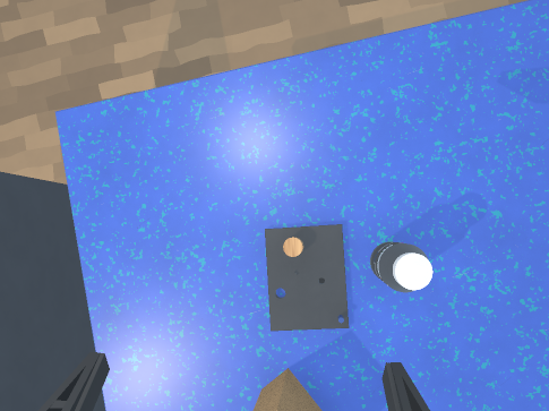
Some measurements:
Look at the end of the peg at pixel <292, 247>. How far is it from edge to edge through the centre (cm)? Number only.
2.0
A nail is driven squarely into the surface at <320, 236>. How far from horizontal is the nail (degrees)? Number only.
90
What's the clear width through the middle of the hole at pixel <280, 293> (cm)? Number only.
1.2
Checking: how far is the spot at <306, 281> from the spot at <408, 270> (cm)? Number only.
14.6
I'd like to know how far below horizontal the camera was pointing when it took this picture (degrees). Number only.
82
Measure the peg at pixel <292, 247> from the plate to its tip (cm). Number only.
2.4
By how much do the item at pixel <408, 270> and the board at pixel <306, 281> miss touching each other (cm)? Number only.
2.8
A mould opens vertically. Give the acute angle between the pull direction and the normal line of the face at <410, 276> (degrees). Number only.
0
